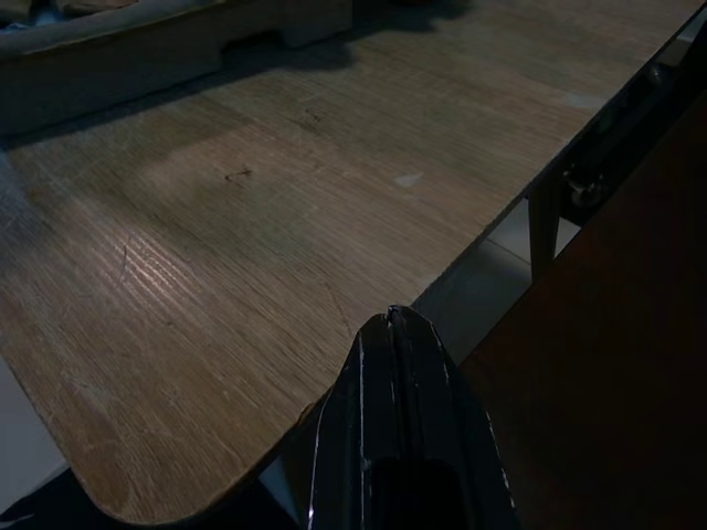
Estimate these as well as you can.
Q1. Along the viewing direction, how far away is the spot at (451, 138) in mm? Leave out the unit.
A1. 241

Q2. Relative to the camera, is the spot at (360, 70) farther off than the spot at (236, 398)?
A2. yes

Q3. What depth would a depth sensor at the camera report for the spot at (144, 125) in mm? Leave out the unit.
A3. 250

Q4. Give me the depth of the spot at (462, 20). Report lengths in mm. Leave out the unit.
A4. 336

